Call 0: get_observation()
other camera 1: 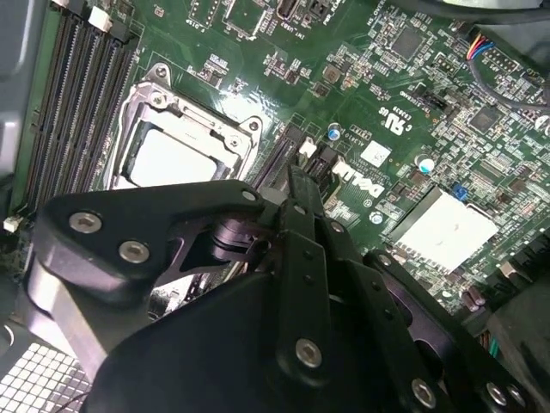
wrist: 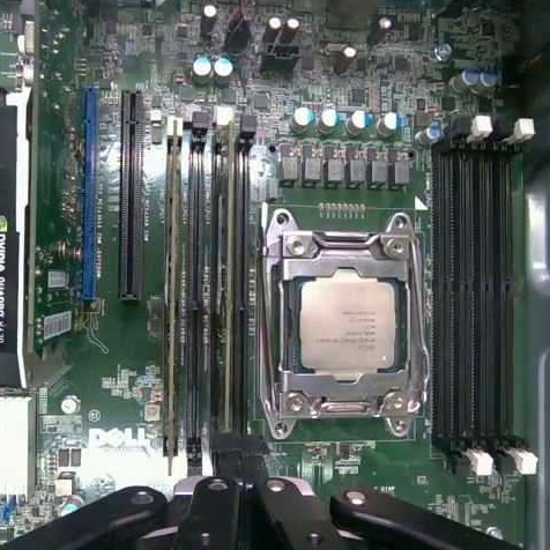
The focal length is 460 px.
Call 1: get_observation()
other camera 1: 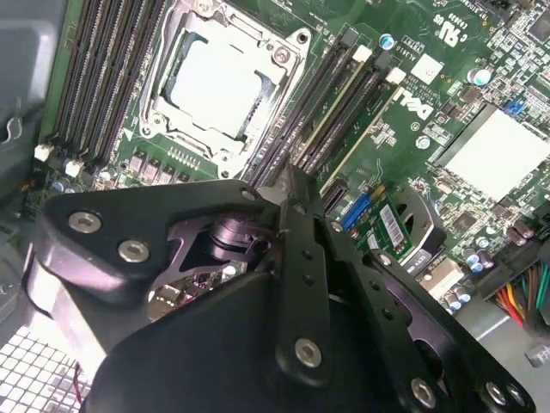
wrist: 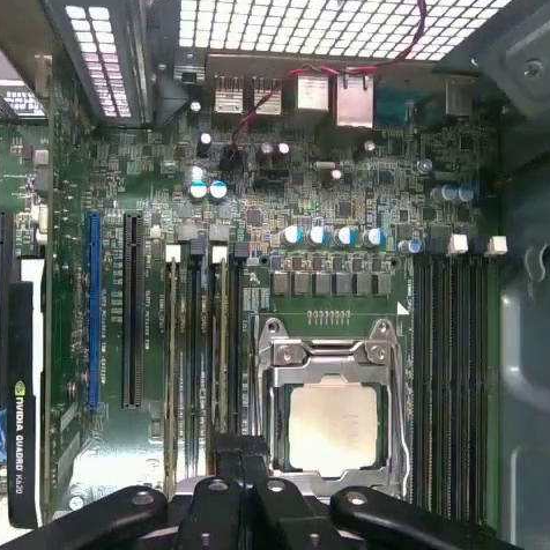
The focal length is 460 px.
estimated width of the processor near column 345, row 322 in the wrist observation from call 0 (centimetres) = 4
